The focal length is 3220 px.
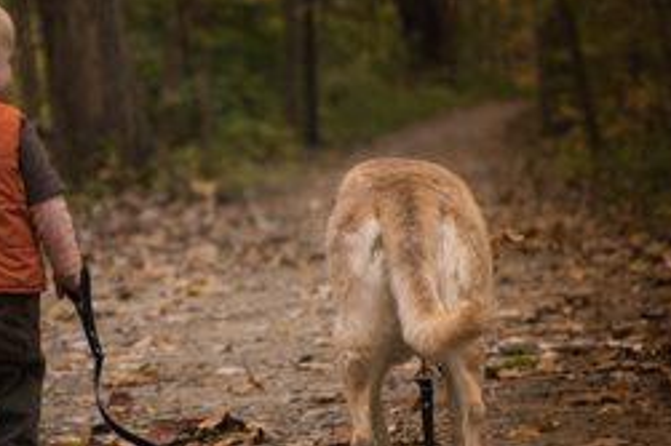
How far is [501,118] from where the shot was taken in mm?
75953

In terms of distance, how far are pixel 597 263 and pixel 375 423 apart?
40.7 ft

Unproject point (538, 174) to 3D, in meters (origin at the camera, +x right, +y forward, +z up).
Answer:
(2.66, 42.21, 0.63)

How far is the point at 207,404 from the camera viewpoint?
16.0m

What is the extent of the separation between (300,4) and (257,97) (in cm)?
504

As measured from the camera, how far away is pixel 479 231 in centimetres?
1156

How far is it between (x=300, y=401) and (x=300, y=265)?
11.6 metres

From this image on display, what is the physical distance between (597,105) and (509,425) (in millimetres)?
29938

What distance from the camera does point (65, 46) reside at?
4147 centimetres

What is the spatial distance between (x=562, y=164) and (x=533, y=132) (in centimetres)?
2037

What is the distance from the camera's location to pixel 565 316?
19.9 metres

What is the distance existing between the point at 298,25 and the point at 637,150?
33762 mm

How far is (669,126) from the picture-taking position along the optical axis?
37.1 metres

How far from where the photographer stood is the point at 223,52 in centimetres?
7383

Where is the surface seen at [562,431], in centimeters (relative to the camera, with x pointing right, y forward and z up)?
(95, 1354, -87)

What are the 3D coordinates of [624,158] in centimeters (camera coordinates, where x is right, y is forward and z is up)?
(321, 3591, 71)

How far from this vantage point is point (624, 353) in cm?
1689

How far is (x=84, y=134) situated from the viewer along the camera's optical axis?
4191 centimetres
